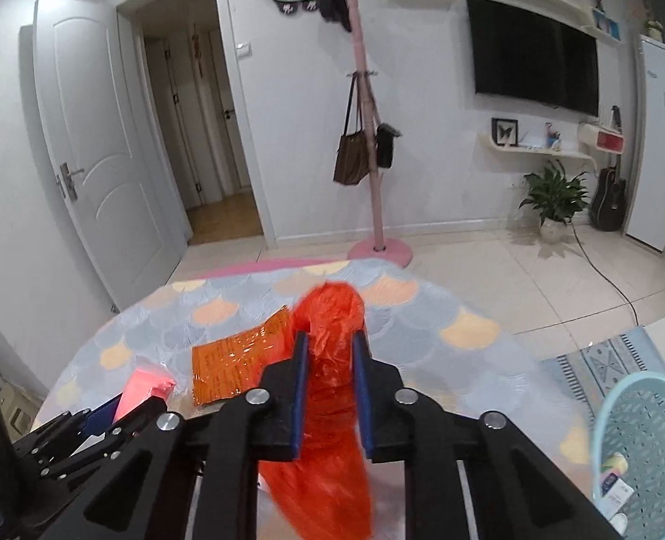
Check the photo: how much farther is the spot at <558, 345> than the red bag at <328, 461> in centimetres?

84.0 cm

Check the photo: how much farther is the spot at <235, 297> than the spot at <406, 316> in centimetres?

6.4 cm

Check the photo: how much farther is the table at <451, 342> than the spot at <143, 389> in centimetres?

6.6 cm

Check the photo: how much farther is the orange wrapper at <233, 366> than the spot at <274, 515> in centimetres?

10.0 cm

